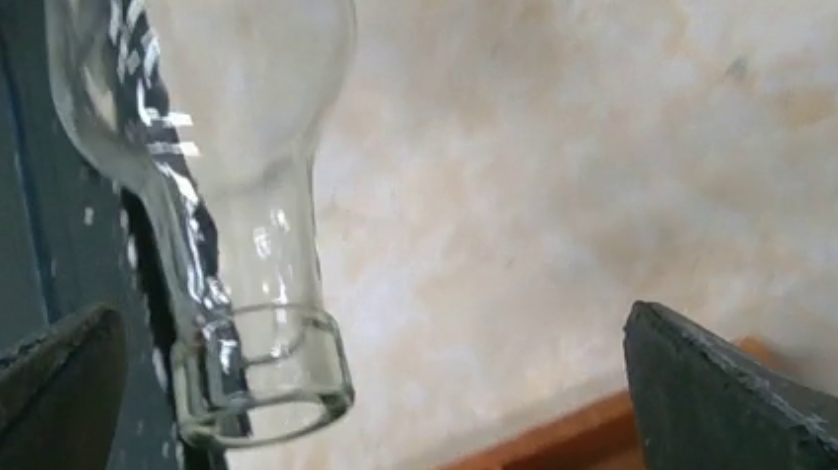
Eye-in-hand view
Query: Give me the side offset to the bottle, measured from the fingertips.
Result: left: 3.4 cm
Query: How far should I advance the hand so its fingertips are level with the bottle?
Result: ~4.3 cm
